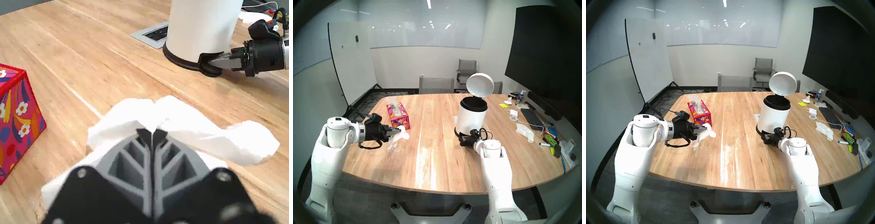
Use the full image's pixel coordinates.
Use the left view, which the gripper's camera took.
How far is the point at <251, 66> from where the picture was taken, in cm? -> 39.4
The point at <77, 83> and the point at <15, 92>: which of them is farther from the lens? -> point at <77, 83>
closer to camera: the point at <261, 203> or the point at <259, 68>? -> point at <261, 203>
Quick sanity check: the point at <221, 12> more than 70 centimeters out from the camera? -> No
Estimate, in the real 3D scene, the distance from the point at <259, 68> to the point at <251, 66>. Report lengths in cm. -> 2.0
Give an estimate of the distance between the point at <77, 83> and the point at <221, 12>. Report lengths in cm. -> 34.9
